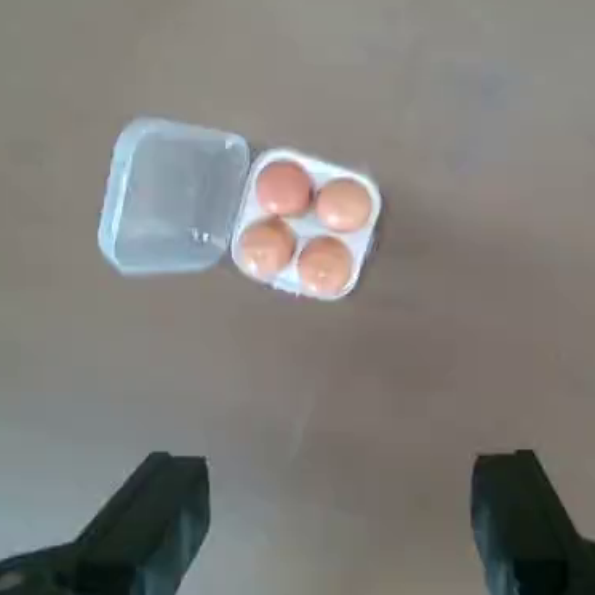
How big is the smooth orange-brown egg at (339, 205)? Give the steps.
True size ≈ 4.2 cm
Edge pixels: (315, 205), (371, 205)
Size in pixels = 371 - 315 = 56 px
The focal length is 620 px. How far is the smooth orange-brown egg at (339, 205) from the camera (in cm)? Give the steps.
Distance from the camera = focal length × true size / size in pixels = 620 × 4.2 / 56 = 46.5 cm
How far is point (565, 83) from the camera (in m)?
0.472
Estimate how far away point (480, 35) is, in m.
0.465
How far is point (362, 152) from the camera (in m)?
0.488
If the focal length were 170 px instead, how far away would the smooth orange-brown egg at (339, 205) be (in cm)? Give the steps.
Distance from the camera = focal length × true size / size in pixels = 170 × 4.2 / 56 = 12.8 cm
